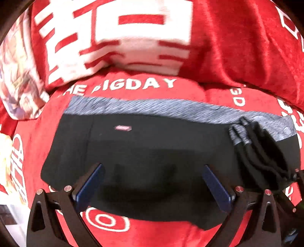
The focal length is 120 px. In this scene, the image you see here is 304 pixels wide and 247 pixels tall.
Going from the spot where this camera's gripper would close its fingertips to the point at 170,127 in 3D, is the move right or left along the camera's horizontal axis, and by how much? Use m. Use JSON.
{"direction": "right", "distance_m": 0.029}

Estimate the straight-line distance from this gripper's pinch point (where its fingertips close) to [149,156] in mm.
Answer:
45

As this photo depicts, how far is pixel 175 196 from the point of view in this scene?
0.486 feet

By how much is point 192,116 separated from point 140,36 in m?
0.17

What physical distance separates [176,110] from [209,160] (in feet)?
0.32

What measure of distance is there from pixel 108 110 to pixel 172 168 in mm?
134

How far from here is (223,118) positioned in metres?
0.19

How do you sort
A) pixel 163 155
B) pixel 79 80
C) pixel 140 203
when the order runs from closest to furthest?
pixel 140 203 → pixel 163 155 → pixel 79 80

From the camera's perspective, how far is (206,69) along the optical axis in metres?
0.21

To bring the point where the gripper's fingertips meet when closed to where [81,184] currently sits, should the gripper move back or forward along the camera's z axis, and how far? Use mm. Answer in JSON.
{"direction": "back", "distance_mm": 48}

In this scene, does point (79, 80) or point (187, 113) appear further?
point (79, 80)

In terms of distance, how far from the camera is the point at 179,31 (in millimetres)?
137

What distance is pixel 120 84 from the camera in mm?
238

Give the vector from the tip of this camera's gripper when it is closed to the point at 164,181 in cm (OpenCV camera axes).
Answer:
(1.7, 4.0, 2.7)

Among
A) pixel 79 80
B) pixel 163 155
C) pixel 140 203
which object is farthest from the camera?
pixel 79 80

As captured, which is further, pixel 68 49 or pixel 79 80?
pixel 79 80

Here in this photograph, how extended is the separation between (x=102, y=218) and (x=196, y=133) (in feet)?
0.74

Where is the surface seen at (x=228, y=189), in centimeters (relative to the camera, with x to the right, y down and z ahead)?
(5.4, 4.3, 6.3)

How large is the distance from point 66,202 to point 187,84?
285 mm

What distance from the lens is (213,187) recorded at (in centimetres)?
8.2

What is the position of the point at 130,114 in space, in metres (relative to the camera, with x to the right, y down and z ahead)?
(-0.035, -0.024, 0.182)

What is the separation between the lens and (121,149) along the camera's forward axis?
0.568ft

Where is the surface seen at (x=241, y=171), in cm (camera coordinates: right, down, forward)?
(15.3, 7.2, 14.9)

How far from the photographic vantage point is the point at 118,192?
0.488 feet

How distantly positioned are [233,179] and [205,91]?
8.28 inches

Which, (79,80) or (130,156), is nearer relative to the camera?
(130,156)

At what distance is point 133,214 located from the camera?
0.453 feet
